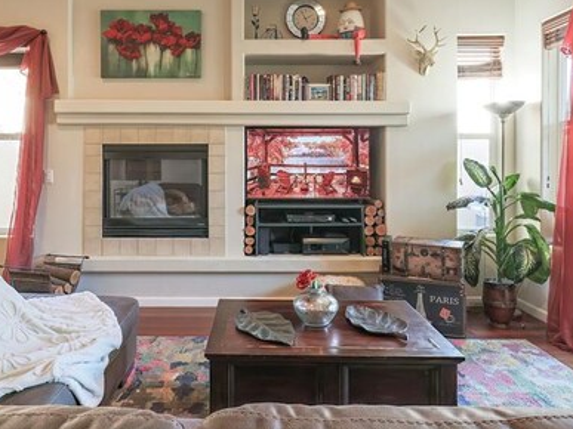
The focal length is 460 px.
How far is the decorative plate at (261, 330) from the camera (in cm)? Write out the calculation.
Endpoints: (234, 320), (295, 332)
True size ≈ 28.4 cm
Size in the image = √((295 - 234)² + (332 - 320)²) = 62 px
Depth = focal length × true size / size in the image = 460 × 28.4 / 62 = 210.7 cm
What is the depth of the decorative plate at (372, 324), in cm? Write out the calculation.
Endpoints: (344, 315), (407, 327)
True size ≈ 29.8 cm
Size in the image = √((407 - 344)² + (327 - 315)²) = 64 px
Depth = focal length × true size / size in the image = 460 × 29.8 / 64 = 214.2 cm
